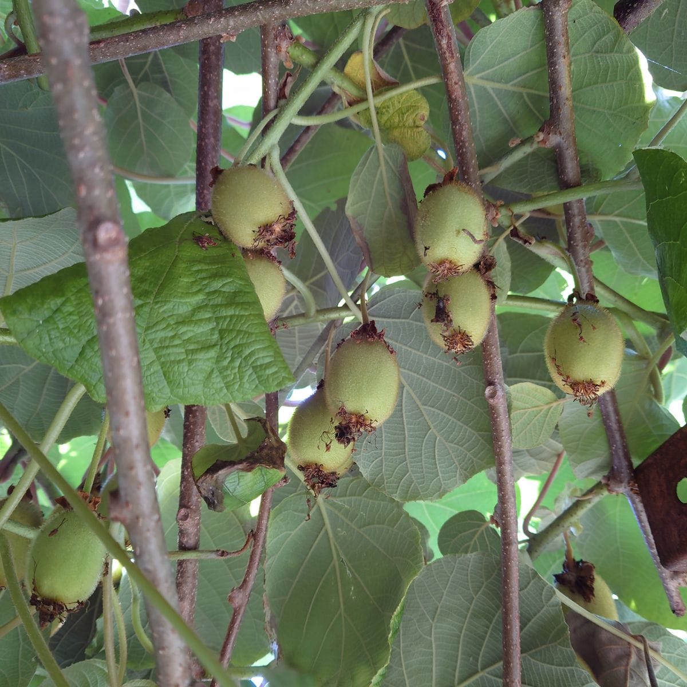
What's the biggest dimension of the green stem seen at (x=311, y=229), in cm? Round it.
11 cm
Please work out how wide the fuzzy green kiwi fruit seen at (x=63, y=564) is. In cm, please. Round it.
4 cm
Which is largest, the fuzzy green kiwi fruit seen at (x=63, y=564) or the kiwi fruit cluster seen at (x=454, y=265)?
the kiwi fruit cluster
